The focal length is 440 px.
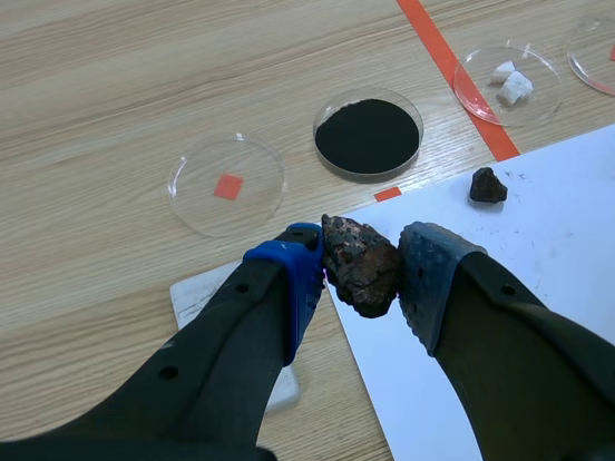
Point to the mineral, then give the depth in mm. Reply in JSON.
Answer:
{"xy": [360, 265], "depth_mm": 131}

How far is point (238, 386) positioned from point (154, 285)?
24.9cm

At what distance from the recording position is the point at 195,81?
1.339ft

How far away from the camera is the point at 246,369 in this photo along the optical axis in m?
0.093

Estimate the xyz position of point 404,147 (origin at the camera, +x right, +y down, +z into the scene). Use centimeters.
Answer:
(7.7, -6.6, 34.8)

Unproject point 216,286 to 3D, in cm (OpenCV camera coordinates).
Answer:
(-6.2, 3.8, 29.9)

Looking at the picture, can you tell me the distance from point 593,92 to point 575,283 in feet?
0.587

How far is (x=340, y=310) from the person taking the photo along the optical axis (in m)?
0.296

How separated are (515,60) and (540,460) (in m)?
0.388

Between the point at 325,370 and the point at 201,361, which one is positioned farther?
the point at 325,370

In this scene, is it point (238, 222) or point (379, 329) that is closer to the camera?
point (379, 329)

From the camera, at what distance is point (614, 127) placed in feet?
1.129

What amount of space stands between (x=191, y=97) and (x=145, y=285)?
0.585 feet

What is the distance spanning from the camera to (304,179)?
1.141ft

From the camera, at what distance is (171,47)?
43.2cm

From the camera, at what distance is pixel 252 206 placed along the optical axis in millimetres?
341

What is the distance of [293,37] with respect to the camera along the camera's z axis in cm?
42.3

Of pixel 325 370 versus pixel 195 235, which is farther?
pixel 195 235
